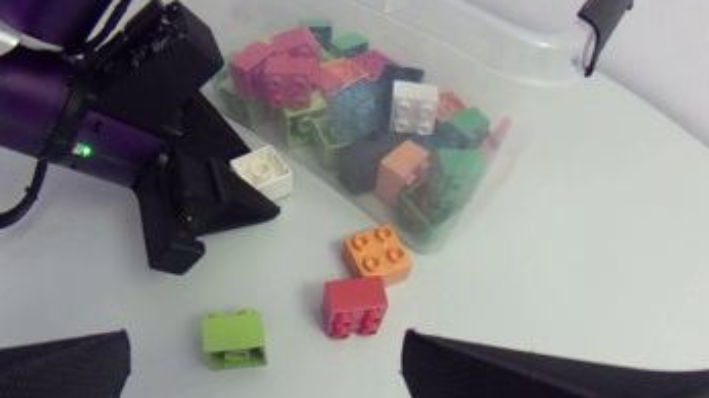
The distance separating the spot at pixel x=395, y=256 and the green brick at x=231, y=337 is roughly 10.7cm.
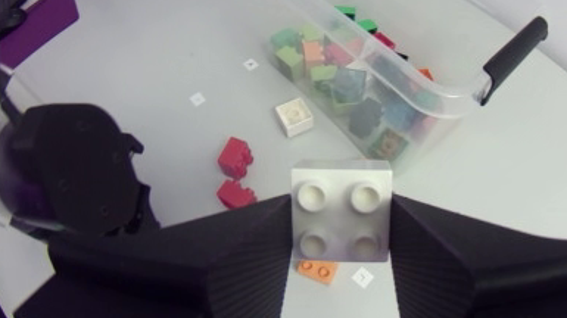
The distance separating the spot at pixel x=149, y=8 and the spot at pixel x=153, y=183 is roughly 34.3cm.
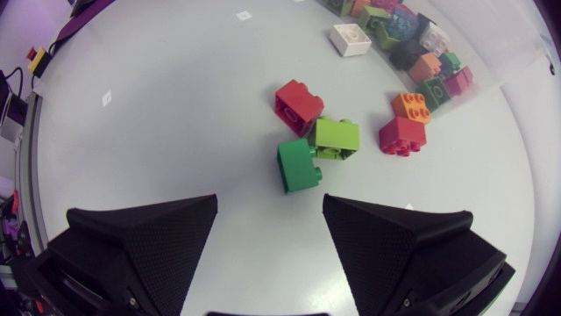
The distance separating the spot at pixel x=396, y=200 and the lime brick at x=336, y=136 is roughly 8.6cm.
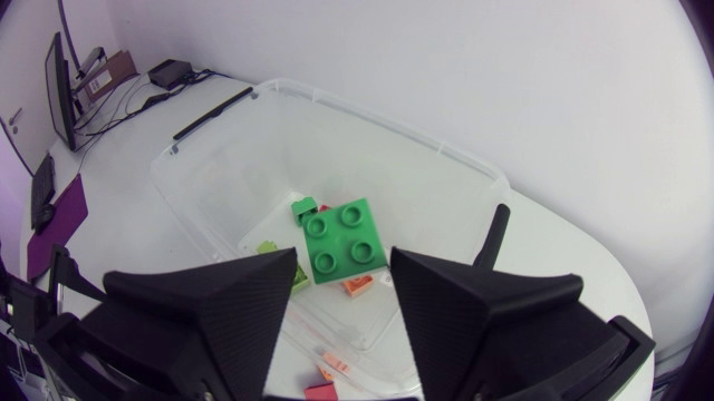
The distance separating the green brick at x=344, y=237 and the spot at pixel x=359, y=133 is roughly 16.0cm.
